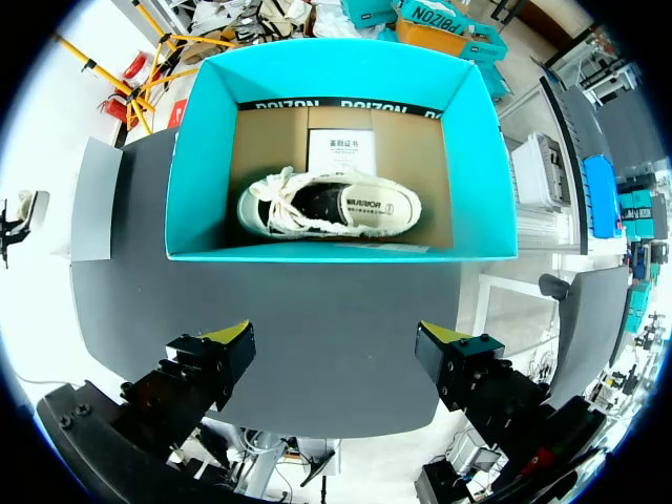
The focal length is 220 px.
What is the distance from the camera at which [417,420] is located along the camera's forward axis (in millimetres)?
360

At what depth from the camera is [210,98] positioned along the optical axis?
23.2 centimetres

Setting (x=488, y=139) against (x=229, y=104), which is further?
(x=229, y=104)

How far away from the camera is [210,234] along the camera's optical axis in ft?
0.95

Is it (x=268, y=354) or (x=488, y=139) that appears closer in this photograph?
(x=488, y=139)

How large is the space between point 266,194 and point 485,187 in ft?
0.98

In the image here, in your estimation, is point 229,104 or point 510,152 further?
point 510,152

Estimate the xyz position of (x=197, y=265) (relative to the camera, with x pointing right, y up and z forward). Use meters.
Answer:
(-0.253, -0.028, 0.346)

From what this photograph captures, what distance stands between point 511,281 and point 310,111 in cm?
112.5

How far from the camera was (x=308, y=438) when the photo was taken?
37.4 cm

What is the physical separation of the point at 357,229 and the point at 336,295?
13.8cm

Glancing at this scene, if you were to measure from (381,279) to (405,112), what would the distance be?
0.30 m

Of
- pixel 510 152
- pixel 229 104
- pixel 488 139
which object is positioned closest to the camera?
pixel 488 139

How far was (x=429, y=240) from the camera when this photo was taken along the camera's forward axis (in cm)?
34.2

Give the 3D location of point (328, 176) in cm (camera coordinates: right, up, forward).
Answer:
(-1.2, 9.2, 27.1)

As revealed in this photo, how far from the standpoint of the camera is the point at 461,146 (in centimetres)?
29.0

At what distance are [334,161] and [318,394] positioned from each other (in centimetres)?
41.9

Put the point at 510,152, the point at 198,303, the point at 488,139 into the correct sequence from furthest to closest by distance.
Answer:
the point at 510,152 → the point at 198,303 → the point at 488,139

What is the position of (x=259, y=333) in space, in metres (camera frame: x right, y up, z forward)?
(-0.134, -0.145, 0.349)

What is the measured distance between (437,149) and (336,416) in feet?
1.79

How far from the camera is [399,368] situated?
35.5cm

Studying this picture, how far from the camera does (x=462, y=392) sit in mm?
62

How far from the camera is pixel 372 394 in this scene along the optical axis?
14.00 inches
